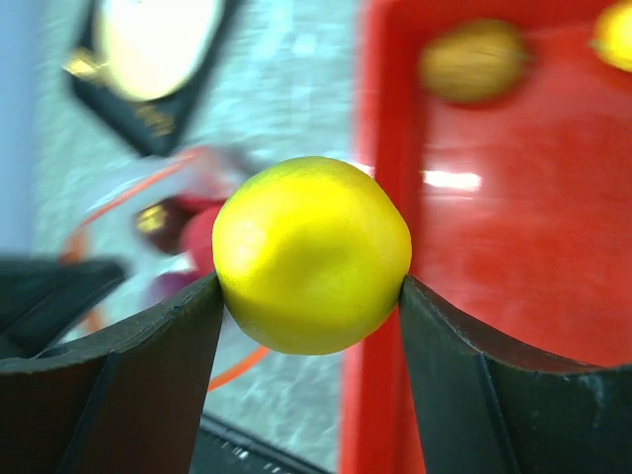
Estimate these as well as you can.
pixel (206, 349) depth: 11.6 cm
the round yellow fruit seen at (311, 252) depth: 11.8 cm
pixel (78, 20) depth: 56.8 cm
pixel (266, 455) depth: 42.4 cm
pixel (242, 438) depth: 44.0 cm
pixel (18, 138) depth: 62.9 cm
